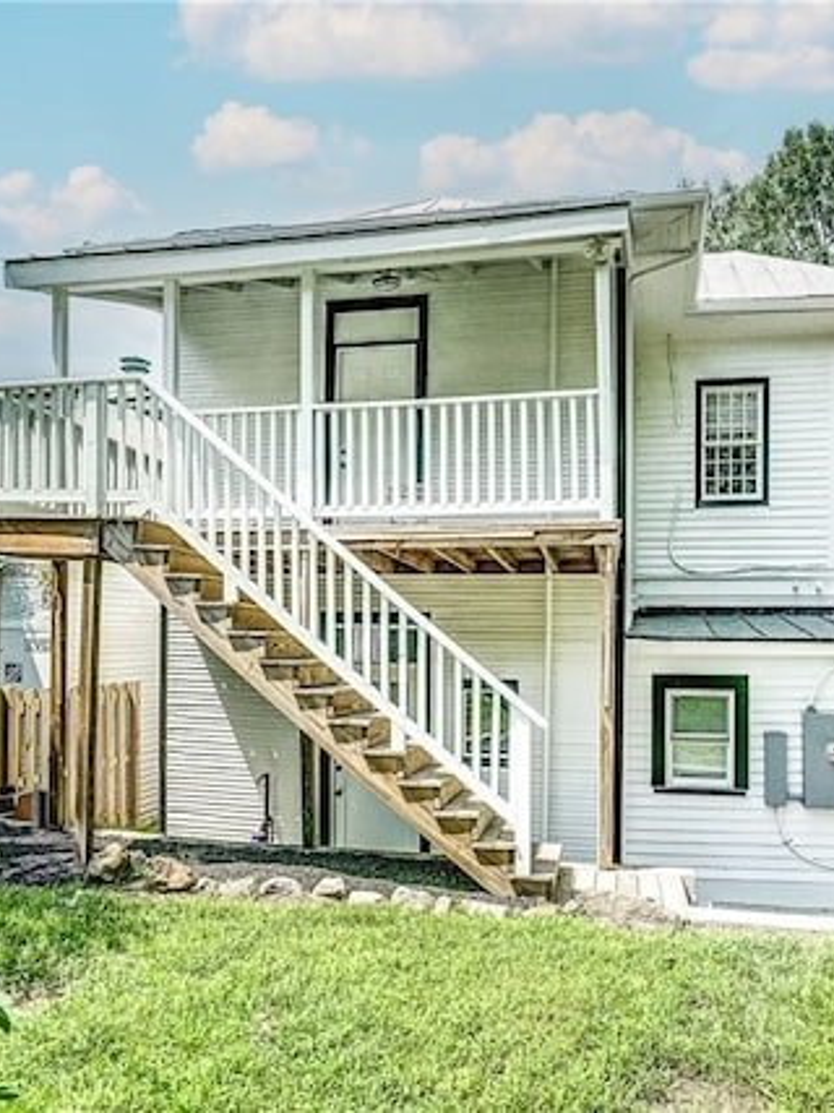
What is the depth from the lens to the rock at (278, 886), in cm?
640.2
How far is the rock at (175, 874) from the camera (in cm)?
650.8
